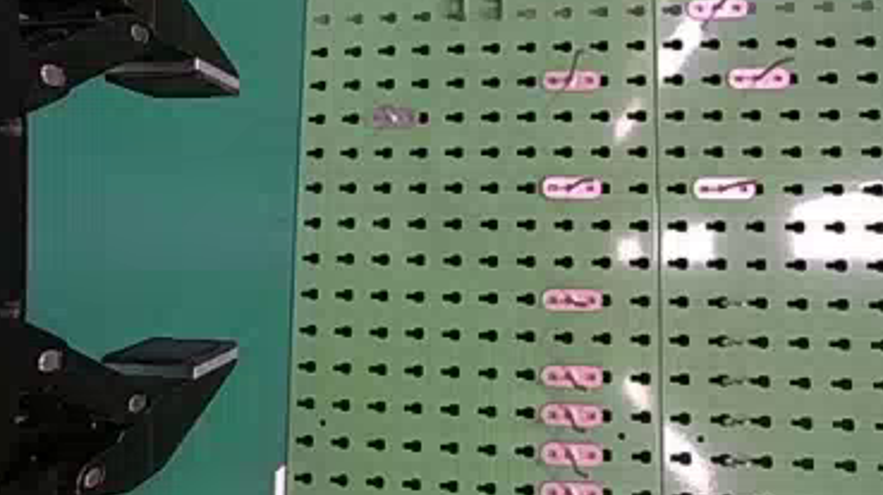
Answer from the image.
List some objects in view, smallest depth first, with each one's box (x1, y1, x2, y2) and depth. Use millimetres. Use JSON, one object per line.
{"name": "pink pegboard hook", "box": [541, 442, 603, 469], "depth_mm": 697}
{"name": "pink pegboard hook", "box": [541, 404, 605, 430], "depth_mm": 700}
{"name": "pink pegboard hook", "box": [541, 366, 603, 390], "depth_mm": 708}
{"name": "pink pegboard hook", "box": [694, 177, 759, 201], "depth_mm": 711}
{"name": "pink pegboard hook", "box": [543, 289, 603, 313], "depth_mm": 717}
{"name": "pink pegboard hook", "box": [727, 67, 794, 91], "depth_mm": 719}
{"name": "pink pegboard hook", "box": [541, 177, 603, 201], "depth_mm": 732}
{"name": "pink pegboard hook", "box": [543, 69, 603, 93], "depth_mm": 744}

